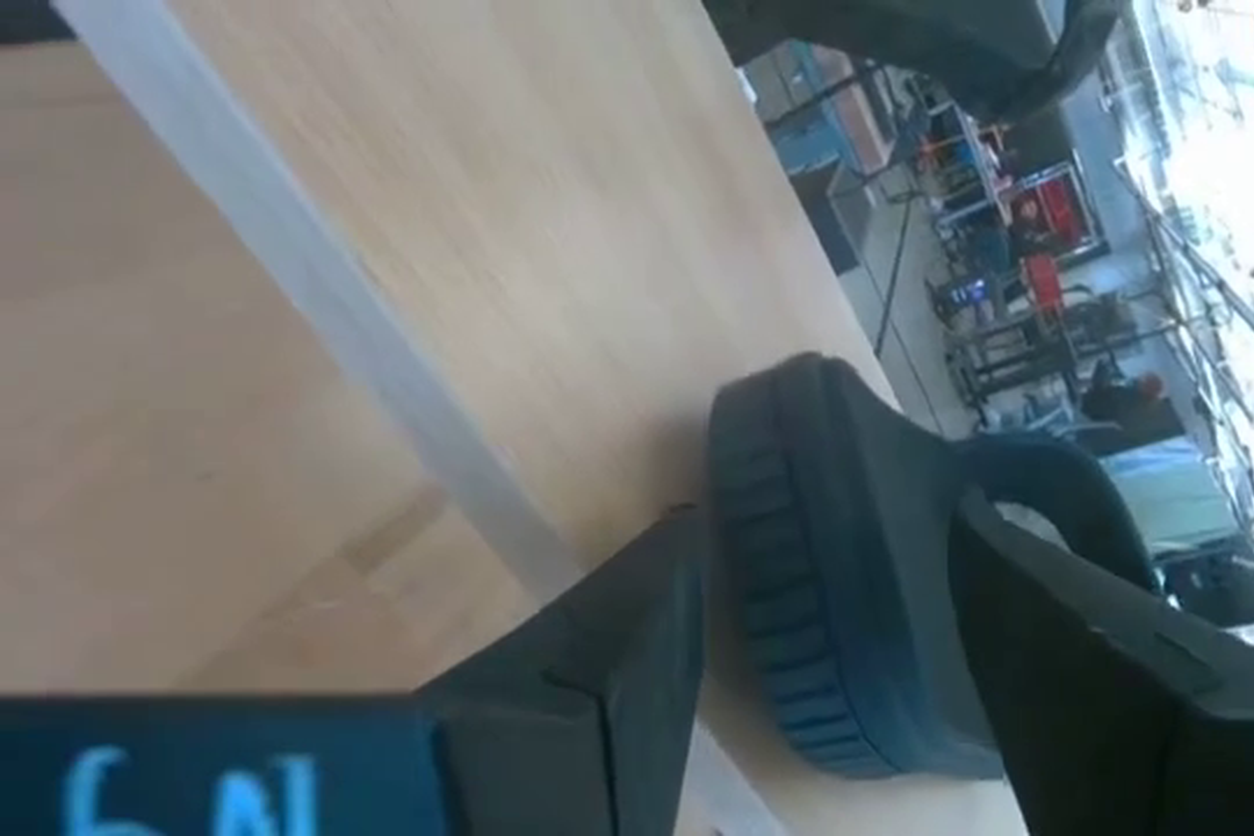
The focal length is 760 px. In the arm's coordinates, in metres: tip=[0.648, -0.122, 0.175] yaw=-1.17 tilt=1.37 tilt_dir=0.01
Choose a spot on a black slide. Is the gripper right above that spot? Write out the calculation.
Black slide: pixel (871, 581)
Going straight down, the gripper lands at: (115, 748)
Gap right in the image ~ 0.019 m
Gap up in the image ~ 0.003 m
Image right, in the arm's axes = (cos(yaw), sin(yaw)) = (cos(-1.17), sin(-1.17)) = (0.390, -0.921)
Image up, in the arm's axes = (-sin(yaw), cos(yaw)) = (0.921, 0.390)
Move = gap right * image right + gap up * image up = 0.019 * (0.390, -0.921) + 0.003 * (0.921, 0.390) = (0.010, -0.016) m
New position = tip + move = (0.648, -0.122) + (0.010, -0.016) = (0.658, -0.138) m
Distance to move = sqrt(0.010**2 + (-0.016)**2) = 0.019 m
Lined up (within 0.02 m)? 0.019 < 0.02, so yes
